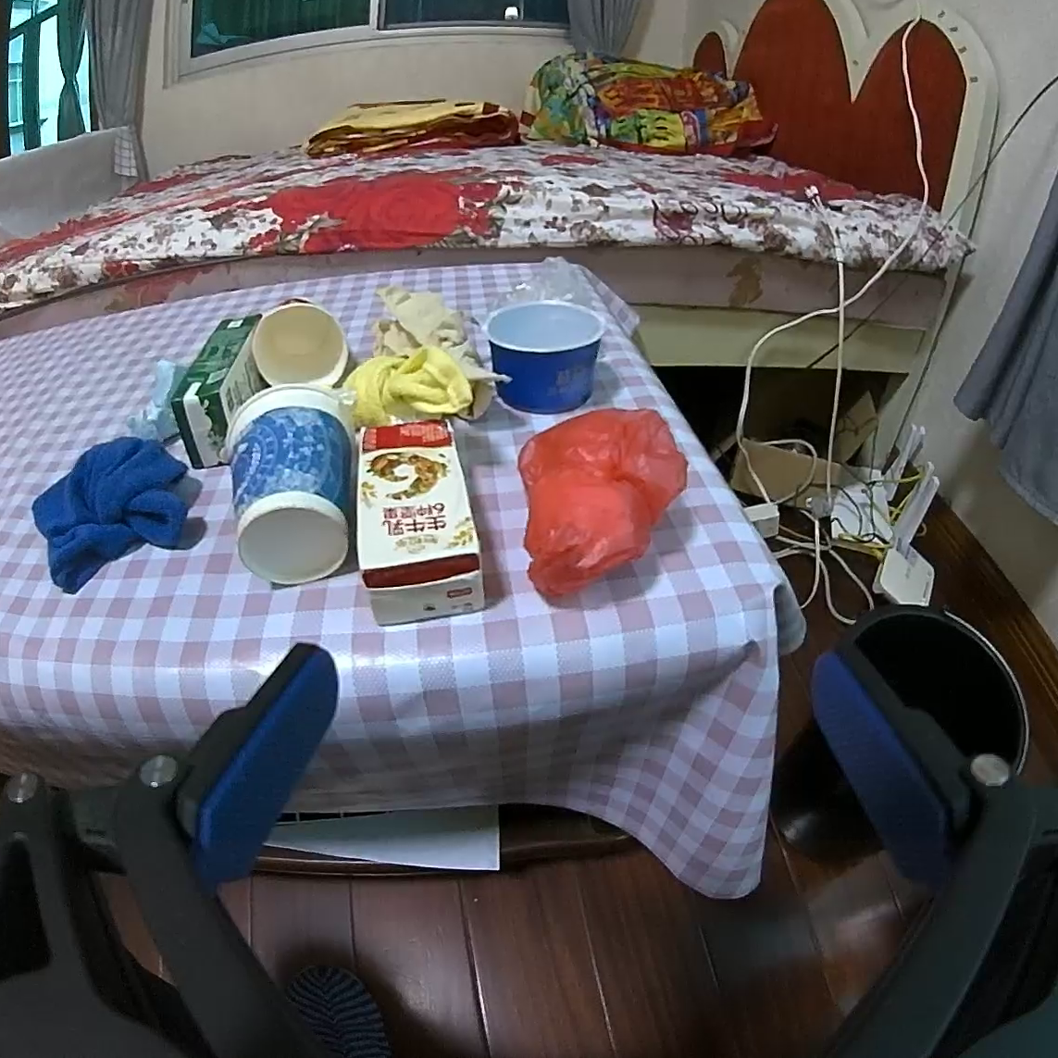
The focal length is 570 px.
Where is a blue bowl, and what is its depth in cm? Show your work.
Position in the image: (545, 355)
Opposite edges: (488, 347), (596, 366)
Size in the image = sqrt((596 - 488)^2 + (366 - 347)^2) = 110 px
Actual size ≈ 7.0 cm
Distance = focal length * actual size / size in the image = 570 * 7.0 / 110 = 36.3 cm
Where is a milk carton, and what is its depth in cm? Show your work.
Position in the image: (417, 518)
Opposite edges: (356, 527), (473, 516)
Size in the image = sqrt((473 - 356)^2 + (527 - 516)^2) = 118 px
Actual size ≈ 5.1 cm
Distance = focal length * actual size / size in the image = 570 * 5.1 / 118 = 24.6 cm
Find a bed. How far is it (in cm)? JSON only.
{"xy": [400, 217], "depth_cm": 62.0}
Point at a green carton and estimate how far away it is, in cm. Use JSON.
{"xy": [215, 392], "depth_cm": 29.1}
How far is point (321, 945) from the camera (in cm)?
40.0
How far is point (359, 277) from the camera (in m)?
0.595
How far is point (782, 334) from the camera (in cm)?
81.8
